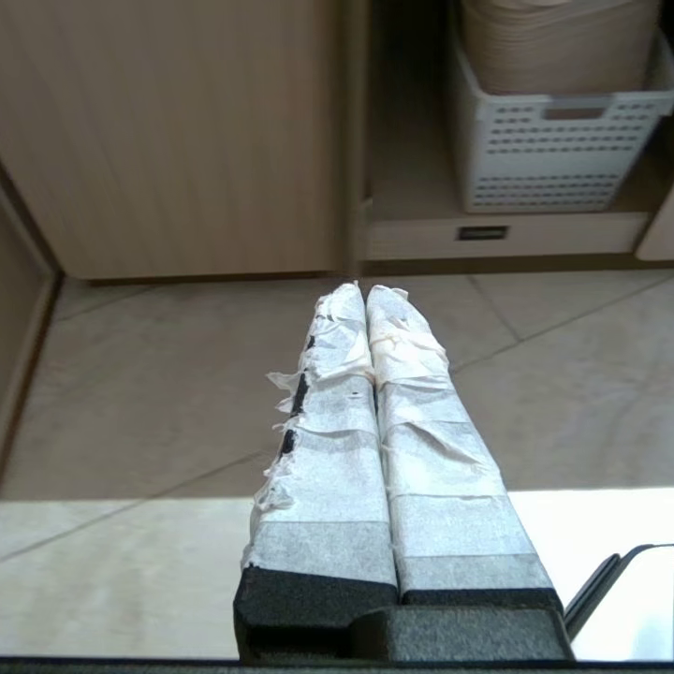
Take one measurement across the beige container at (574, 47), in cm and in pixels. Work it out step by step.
Physical size: about 22.6 cm
Opposite edges: (463, 47), (650, 47)
Size in the image = 650 - 463 = 187 px
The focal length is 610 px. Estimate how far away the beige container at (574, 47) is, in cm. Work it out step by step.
Depth = focal length * physical size / size in the image = 610 * 22.6 / 187 = 73.7 cm
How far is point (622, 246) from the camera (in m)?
0.888
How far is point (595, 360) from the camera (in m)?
0.847
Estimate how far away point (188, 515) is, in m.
0.746
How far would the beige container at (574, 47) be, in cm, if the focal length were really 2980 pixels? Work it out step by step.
Depth = focal length * physical size / size in the image = 2980 * 22.6 / 187 = 360.1 cm
